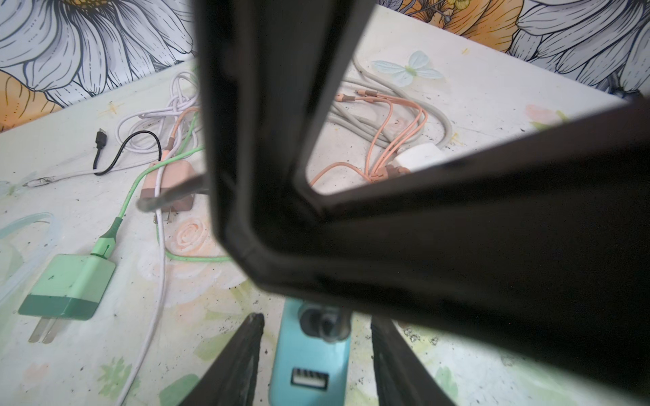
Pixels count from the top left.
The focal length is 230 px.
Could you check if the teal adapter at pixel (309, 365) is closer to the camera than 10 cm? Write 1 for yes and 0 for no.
1
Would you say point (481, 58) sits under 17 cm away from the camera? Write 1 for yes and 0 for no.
0
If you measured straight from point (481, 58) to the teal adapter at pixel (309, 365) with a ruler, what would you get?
Around 51.6 cm
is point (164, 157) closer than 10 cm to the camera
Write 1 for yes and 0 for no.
0
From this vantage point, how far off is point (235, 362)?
Around 6.8 cm
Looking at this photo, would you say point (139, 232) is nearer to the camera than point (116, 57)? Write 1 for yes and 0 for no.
1
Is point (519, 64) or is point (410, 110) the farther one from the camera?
Point (519, 64)
